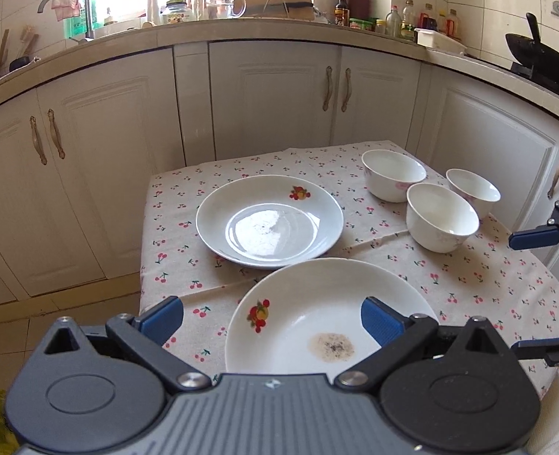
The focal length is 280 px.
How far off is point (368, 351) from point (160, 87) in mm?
680

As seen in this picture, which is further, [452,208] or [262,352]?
[452,208]

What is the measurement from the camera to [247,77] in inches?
25.15

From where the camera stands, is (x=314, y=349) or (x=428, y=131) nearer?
(x=314, y=349)

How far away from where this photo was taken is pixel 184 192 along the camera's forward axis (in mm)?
423

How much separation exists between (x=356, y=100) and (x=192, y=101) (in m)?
0.507

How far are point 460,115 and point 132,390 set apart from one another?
1.017 m

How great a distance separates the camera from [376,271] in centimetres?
25.0

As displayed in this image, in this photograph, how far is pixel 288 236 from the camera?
1.138ft

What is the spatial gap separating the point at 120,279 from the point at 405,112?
121.4cm

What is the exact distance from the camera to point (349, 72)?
2.372 ft

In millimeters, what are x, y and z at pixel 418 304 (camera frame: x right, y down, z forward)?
(127, 69, 220)

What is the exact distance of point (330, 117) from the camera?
31.74 inches

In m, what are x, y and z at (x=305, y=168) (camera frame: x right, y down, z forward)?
(0.048, -0.108, 0.492)

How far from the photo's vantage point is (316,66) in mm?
685

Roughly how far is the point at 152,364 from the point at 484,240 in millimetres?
458

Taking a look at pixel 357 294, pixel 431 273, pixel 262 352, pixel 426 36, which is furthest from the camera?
pixel 426 36

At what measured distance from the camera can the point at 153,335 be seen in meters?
0.104

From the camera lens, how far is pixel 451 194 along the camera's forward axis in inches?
13.54

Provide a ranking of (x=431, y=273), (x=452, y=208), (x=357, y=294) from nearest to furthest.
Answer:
(x=357, y=294) → (x=431, y=273) → (x=452, y=208)

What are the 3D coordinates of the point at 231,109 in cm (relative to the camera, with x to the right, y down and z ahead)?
(-12.6, -31.6, 67.7)

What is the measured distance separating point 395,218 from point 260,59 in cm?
53.3

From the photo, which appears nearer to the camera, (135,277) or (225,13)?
(225,13)
